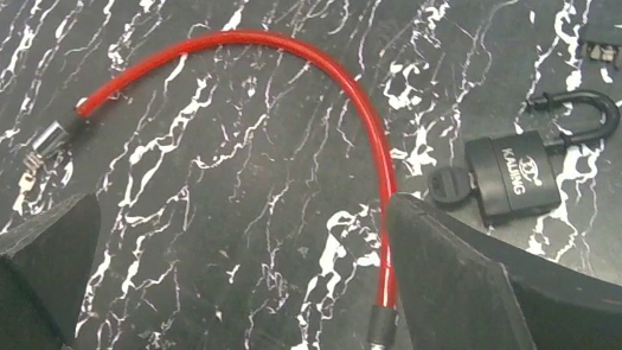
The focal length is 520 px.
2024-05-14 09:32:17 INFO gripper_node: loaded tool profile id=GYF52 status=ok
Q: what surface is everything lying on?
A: Black surface with white marble-like veining
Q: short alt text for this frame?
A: Red cable lock and open black padlock
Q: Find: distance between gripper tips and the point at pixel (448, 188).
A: The distance separating the point at pixel (448, 188) from the fingertips is 25.2 cm.
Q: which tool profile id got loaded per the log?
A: The loaded tool profile id is GYF52.
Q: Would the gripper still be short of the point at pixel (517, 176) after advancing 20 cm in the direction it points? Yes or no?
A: No.
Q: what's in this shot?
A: A gripper's dark fingers are over a black marbled surface holding a curved red cable with metal ends, next to an open black KAIJING padlock with a key in it.
